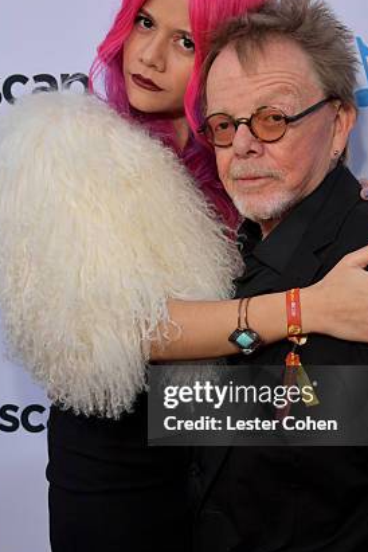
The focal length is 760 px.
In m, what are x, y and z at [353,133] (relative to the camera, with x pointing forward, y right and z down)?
(1.83, 0.41, -0.35)

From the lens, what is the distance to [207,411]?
1.28m

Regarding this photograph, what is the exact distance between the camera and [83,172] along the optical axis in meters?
1.22

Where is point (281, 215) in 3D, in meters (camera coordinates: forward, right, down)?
(1.28, 0.16, -0.10)

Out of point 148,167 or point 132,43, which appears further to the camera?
point 132,43

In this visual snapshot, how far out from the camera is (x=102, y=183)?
1.22 meters

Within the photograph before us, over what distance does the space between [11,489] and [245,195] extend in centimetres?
136

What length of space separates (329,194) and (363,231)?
93 mm

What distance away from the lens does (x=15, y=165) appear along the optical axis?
1245mm

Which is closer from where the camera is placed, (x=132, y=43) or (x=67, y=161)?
(x=67, y=161)

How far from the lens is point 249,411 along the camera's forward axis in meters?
1.22

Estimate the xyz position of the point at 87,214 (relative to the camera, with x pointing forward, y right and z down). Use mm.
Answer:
(1213, -153, -99)

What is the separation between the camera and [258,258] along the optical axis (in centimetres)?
126

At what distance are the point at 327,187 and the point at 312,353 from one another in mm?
282

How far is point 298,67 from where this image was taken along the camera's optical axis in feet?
4.05

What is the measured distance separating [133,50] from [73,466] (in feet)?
2.66

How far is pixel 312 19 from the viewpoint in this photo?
4.08ft

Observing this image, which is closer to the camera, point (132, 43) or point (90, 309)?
point (90, 309)

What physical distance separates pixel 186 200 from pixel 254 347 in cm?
31

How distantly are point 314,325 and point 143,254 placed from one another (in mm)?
302

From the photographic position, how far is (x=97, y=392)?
1255mm
